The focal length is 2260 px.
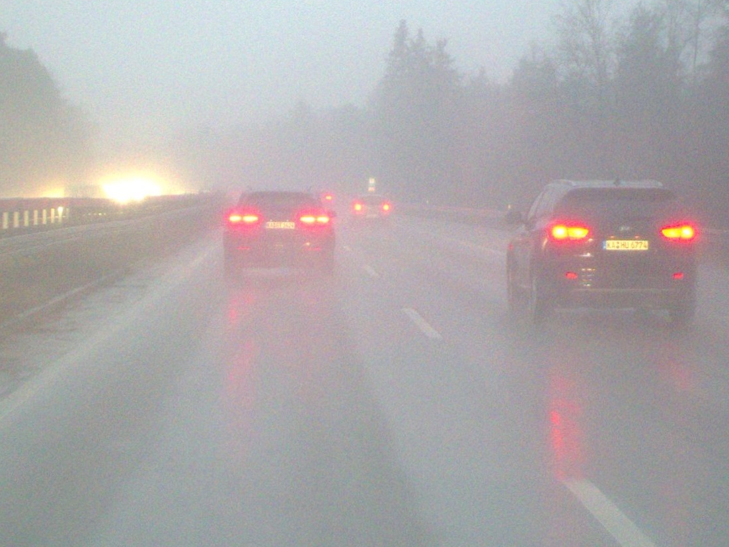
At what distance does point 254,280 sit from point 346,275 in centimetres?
148

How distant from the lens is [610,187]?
80.3ft

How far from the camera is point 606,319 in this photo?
24517 mm

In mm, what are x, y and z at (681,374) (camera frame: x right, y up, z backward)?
(3405, -1079, -24397)

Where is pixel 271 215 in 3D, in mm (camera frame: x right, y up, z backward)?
(-1496, 920, -36477)

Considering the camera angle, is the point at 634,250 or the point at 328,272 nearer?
the point at 634,250

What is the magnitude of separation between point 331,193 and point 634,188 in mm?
12678

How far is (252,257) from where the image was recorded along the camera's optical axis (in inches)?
1438

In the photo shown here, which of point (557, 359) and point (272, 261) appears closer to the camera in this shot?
point (557, 359)

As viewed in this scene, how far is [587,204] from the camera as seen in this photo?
2442 cm

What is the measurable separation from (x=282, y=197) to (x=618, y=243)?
1272 centimetres

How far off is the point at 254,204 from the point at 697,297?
1330 centimetres

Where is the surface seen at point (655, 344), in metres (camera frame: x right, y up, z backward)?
(3.14, -0.76, -24.51)

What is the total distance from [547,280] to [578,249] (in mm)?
477

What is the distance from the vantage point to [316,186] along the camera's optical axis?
36.5 m

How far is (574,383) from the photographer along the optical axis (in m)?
24.4

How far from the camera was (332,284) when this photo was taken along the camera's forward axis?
120 ft

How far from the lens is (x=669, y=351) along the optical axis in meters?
24.5

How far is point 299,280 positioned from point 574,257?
1247 cm

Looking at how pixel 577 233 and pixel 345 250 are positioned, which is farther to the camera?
pixel 345 250

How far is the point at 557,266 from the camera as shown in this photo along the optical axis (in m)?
24.4
